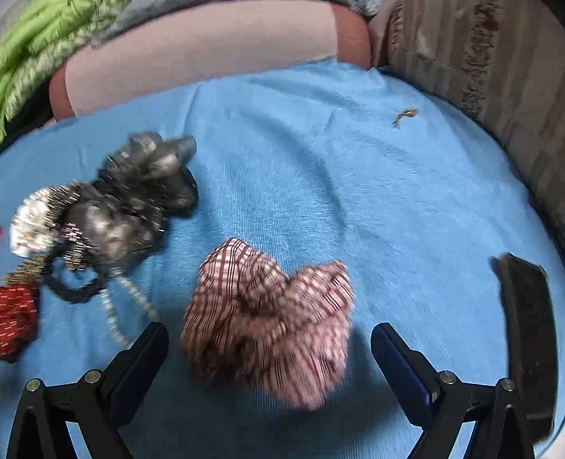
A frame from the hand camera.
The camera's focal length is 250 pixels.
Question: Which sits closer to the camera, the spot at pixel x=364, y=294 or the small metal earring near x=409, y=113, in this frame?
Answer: spot at pixel x=364, y=294

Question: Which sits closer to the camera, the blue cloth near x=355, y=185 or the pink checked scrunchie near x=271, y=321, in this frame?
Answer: pink checked scrunchie

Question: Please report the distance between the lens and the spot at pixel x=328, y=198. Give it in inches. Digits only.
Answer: 7

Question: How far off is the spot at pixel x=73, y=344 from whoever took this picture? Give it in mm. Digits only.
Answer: 108

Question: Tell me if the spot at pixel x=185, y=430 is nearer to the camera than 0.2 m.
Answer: Yep.

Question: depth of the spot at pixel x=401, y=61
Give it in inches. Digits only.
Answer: 16

